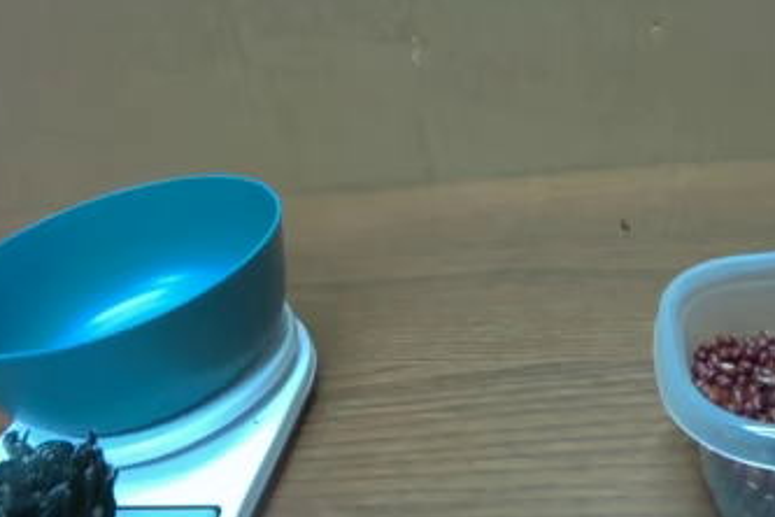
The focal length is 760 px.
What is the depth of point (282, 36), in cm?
61.8
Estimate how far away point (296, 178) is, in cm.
67.1
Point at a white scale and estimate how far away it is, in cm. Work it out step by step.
Position in the image: (194, 464)
Edges: (112, 435), (259, 500)
Size in the image = √((259 - 112)² + (500 - 435)²) = 161 px
Real size ≈ 7.4 cm
Depth = focal length · real size / size in the image = 760 · 7.4 / 161 = 34.9 cm
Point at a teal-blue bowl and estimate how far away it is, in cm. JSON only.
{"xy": [105, 282], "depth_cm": 43.2}
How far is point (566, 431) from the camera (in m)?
0.358
